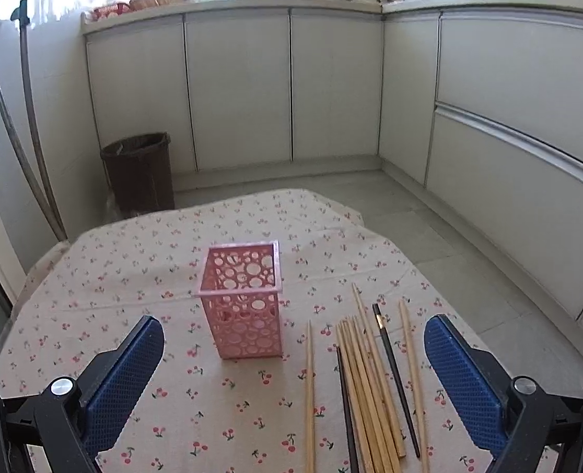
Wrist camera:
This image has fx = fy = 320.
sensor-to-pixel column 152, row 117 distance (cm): 112.2
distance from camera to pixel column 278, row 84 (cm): 117.2
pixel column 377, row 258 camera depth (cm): 47.6
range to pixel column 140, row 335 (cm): 9.4
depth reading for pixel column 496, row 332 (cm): 63.7
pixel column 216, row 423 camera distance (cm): 25.9
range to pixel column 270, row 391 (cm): 29.2
